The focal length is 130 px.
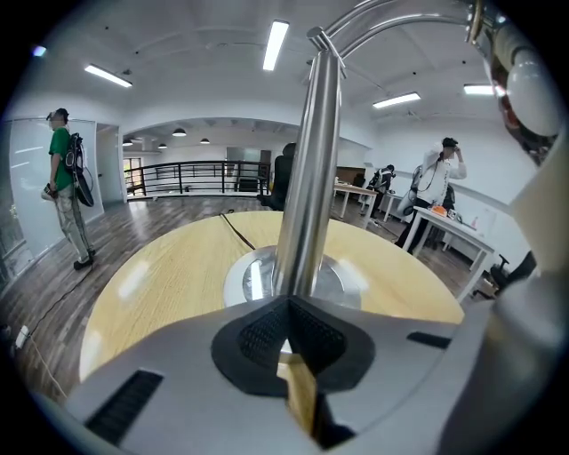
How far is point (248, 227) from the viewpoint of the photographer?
326mm

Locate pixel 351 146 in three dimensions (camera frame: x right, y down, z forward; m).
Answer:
(2.706, -3.483, 4.845)

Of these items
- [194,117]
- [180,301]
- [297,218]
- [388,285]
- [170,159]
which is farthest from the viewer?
[170,159]

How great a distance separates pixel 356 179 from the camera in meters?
4.698

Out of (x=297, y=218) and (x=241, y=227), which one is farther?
(x=241, y=227)

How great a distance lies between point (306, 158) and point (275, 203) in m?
1.593

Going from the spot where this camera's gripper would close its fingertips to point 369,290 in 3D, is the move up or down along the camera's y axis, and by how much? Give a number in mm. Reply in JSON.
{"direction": "down", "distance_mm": 47}

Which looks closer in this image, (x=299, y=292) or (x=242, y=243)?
(x=299, y=292)

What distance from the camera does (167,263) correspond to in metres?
0.175

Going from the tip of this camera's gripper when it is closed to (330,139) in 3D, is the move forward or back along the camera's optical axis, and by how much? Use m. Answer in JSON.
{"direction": "back", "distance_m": 0.028}

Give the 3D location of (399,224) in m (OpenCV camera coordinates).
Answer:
(3.387, -0.123, 3.375)

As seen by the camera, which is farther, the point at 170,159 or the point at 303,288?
the point at 170,159

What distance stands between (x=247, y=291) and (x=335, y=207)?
4.123 metres

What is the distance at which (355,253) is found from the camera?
281 millimetres

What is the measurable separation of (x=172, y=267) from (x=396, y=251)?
0.485m

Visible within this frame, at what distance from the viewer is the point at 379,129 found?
3.515 metres

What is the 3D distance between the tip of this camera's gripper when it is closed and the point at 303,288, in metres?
0.021

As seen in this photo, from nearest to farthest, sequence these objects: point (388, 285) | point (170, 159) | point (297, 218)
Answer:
point (297, 218)
point (388, 285)
point (170, 159)

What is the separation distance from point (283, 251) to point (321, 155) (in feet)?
0.263

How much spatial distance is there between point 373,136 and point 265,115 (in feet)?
12.312

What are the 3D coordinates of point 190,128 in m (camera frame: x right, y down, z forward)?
(-3.914, -4.061, 3.983)

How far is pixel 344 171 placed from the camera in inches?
218.86

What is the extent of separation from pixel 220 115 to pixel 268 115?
123.5 centimetres

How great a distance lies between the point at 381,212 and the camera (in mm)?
4190

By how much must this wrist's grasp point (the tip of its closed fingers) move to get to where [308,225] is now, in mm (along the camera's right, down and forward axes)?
(8, -56, -12)

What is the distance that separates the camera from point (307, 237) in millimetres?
101

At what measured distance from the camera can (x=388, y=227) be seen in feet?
9.861
